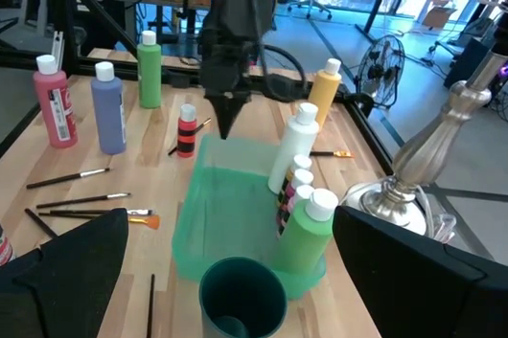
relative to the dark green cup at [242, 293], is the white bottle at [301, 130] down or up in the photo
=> Up
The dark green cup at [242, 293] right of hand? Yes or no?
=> Yes
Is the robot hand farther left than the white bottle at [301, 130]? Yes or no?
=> Yes
